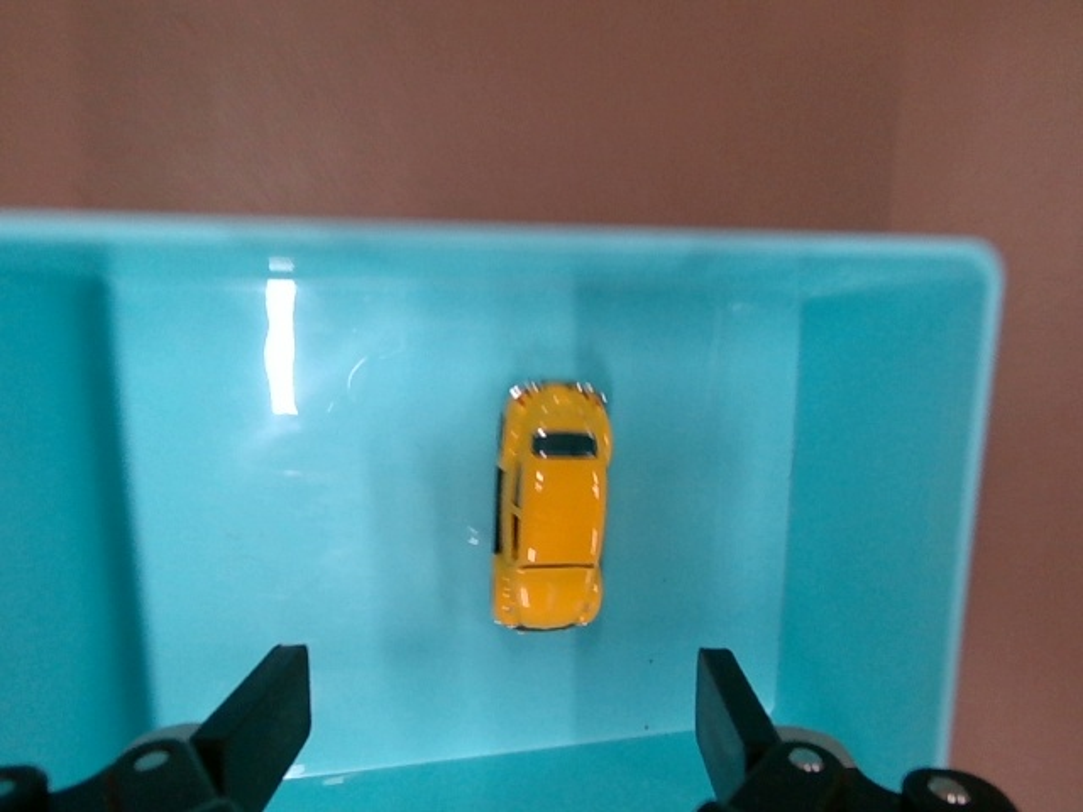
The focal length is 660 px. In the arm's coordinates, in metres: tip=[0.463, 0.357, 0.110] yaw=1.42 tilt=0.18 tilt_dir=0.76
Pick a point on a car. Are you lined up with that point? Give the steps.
Car: pixel (554, 457)
Where the gripper would land: (483, 514)
Gap right in the image ≈ 0.026 m
Gap up in the image ≈ 0.029 m
Image right, in the arm's axes = (cos(yaw), sin(yaw)) = (cos(1.42), sin(1.42)) = (0.150, 0.989)
Image up, in the arm's axes = (-sin(yaw), cos(yaw)) = (-0.989, 0.150)
Move = gap right × image right + gap up × image up = 0.026 × (0.150, 0.989) + 0.029 × (-0.989, 0.150) = (-0.025, 0.030) m
New position = tip + move = (0.463, 0.357) + (-0.025, 0.030) = (0.438, 0.387) m
Distance to move = √((-0.025)² + 0.030²) = 0.039 m
Lined up (within 0.02 m)? 0.039 ≥ 0.02, so no
